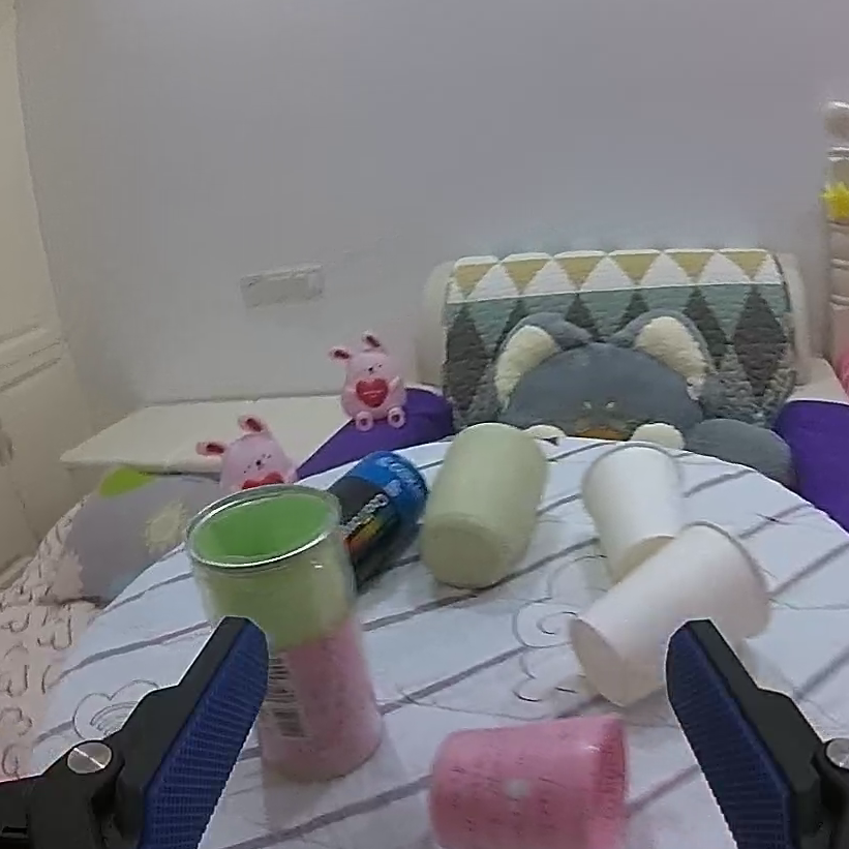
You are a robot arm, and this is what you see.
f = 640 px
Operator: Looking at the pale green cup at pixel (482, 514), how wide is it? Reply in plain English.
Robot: To fit around the pale green cup at pixel (482, 514), the fingers should spread 7.3 cm.
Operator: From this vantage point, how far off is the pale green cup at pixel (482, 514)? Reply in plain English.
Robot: The pale green cup at pixel (482, 514) appears at a camera distance of 38.9 cm.
